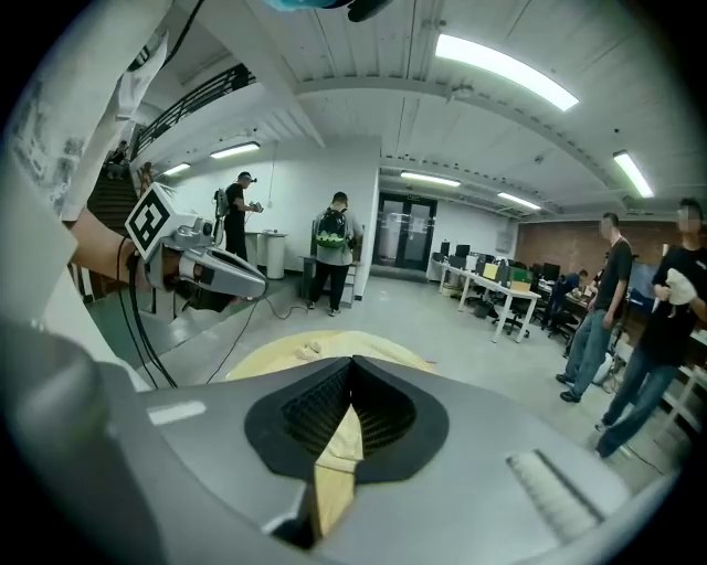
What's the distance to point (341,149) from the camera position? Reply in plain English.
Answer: About 255 cm from the camera.
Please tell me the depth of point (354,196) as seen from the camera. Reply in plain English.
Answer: Point (354,196) sits about 271 cm away.
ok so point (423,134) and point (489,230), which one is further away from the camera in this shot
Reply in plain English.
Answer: I think point (489,230).
